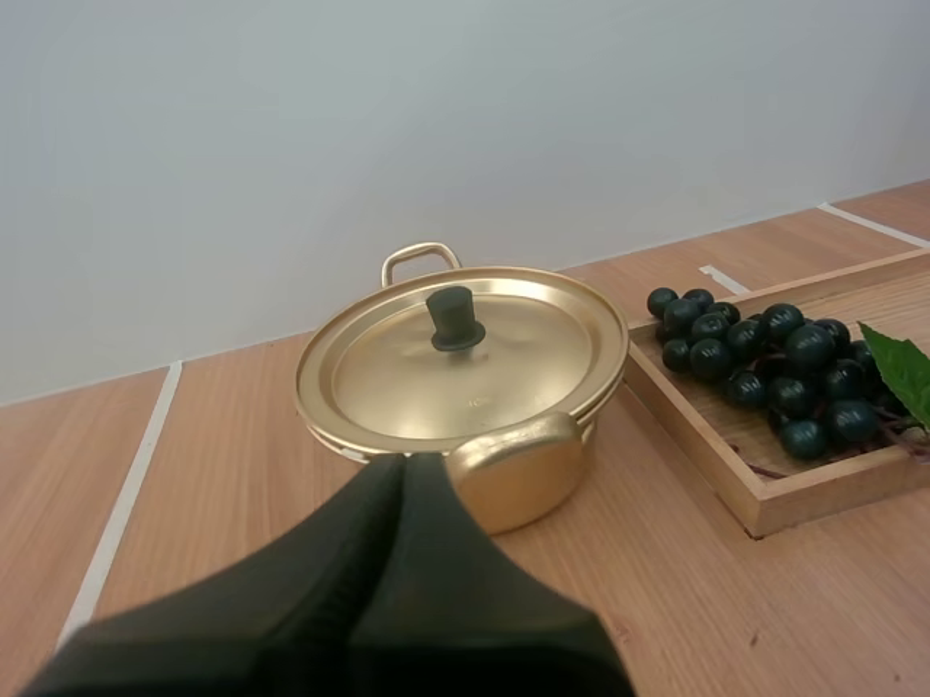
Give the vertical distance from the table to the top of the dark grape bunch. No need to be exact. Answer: The top of the dark grape bunch is 7 centimetres above the table.
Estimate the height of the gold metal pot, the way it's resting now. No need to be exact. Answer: The gold metal pot rises 10 centimetres from the table.
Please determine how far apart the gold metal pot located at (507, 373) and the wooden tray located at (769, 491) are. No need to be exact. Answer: As the crow flies, the gold metal pot located at (507, 373) to the wooden tray located at (769, 491) is 12 centimetres.
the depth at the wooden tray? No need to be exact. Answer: In camera coordinates, the wooden tray has a depth of 24 centimetres.
